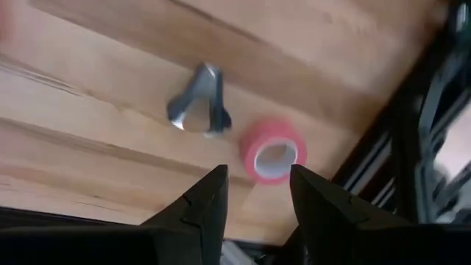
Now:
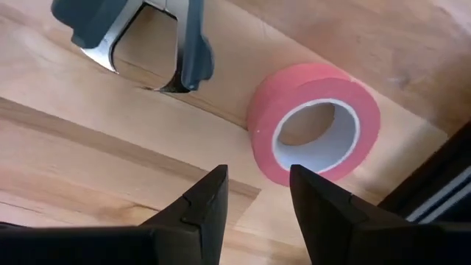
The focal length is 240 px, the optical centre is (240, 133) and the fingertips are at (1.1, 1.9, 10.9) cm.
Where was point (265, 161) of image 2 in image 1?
[250, 171]
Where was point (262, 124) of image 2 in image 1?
[249, 151]
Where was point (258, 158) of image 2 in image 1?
[246, 169]
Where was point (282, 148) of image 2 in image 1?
[259, 164]
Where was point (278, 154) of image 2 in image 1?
[257, 168]
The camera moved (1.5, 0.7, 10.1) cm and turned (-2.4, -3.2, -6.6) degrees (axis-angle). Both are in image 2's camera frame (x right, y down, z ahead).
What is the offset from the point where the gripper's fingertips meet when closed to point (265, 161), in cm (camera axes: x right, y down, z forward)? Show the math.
Same point in image 1: (250, 171)
Lens distortion: small
Without the rotation = (250, 171) rotated by (2.4, 3.2, 6.6) degrees = (259, 163)
Shift in x = 259 − 265 = -6 px, too small to triangulate
Depth by eye ≈ 11.3 cm
Right of the camera = (x − centre x) × depth ÷ focal length = (265 − 240) × 11.3 ÷ 240 = 1.2 cm
Down from the camera = (y − centre y) × depth ÷ focal length = (161 − 133) × 11.3 ÷ 240 = 1.3 cm
From the fingertips = (right, down, depth) − fingertips = (1.2, 1.3, 11.3) − (1.1, 1.9, 10.9) = (0.1, -0.6, 0.4) cm
Is that point where the fingertips would close? maybe
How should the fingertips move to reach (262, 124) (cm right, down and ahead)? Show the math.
Same point in image 1: (249, 151)
Lens distortion: too large to triangulate
Depth by eye ≈ 10.2 cm
Right of the camera = (x − centre x) × depth ÷ focal length = (262 − 240) × 10.2 ÷ 240 = 0.9 cm
Down from the camera = (y − centre y) × depth ÷ focal length = (124 − 133) × 10.2 ÷ 240 = -0.4 cm
From the fingertips = (right, down, depth) − fingertips = (0.9, -0.4, 10.2) − (1.1, 1.9, 10.9) = (-0.2, -2.3, -0.7) cm
Is that point where the fingertips would close? no
